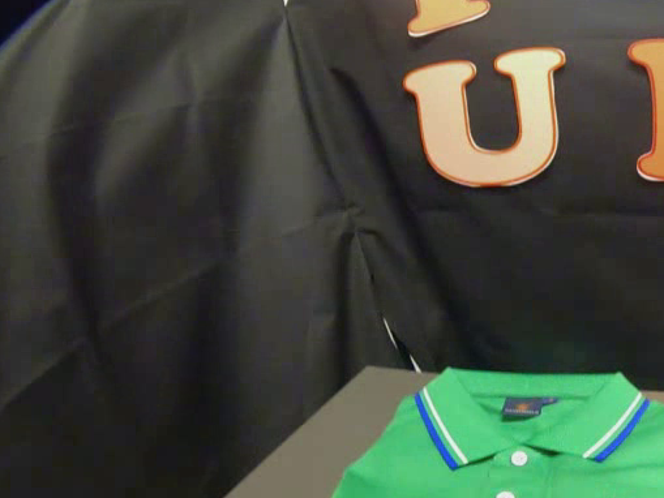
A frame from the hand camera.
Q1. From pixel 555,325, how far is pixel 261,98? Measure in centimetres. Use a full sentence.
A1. The segment joining pixel 555,325 and pixel 261,98 has a length of 82 centimetres.

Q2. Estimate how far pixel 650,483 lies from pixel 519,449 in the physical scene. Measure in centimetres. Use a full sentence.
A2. The segment joining pixel 519,449 and pixel 650,483 has a length of 9 centimetres.

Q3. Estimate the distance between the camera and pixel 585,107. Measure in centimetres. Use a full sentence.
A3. The camera sees pixel 585,107 at a depth of 63 centimetres.

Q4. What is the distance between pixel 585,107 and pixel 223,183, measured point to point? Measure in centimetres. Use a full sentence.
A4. A straight line from pixel 585,107 to pixel 223,183 would be 66 centimetres long.

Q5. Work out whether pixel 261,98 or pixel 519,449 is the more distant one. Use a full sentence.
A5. Between pixel 519,449 and pixel 261,98, the one that lies farther from the camera is pixel 261,98.

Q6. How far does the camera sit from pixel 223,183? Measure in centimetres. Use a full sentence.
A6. Judging by eye, pixel 223,183 is 76 centimetres from the camera.

